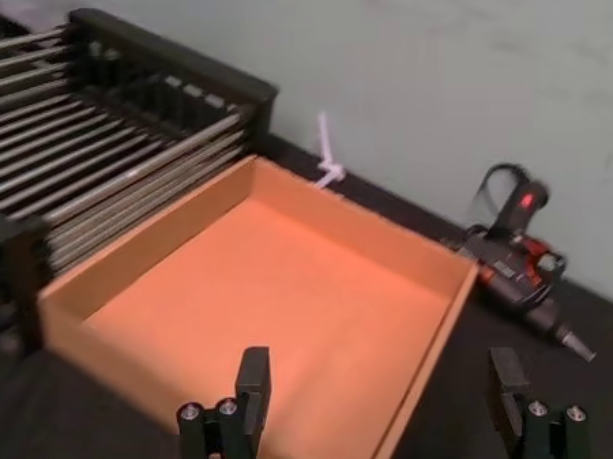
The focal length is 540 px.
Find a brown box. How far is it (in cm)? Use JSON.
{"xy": [262, 259], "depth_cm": 39.8}
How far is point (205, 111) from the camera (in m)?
0.45
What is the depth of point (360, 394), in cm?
32.2
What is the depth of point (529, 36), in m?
0.40
